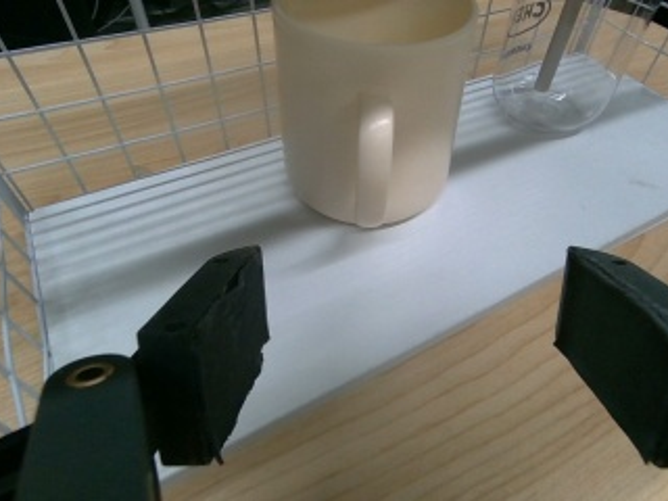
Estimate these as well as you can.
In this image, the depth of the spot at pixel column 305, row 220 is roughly 22.5 cm.
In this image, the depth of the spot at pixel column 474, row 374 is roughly 19.0 cm.
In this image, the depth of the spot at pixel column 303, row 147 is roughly 19.6 cm.
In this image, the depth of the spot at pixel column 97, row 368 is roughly 7.0 cm.
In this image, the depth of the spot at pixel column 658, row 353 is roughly 6.7 cm.
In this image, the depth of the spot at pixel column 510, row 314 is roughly 21.0 cm.
